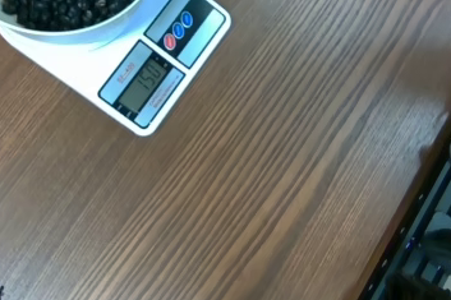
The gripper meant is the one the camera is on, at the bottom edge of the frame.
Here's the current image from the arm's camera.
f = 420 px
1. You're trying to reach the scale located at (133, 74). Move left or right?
Looks like left.
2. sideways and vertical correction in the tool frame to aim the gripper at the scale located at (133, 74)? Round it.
Move 0.06 m to the left and 0.04 m down.
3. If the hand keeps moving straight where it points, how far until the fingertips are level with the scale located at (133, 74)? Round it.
0.31 m more.
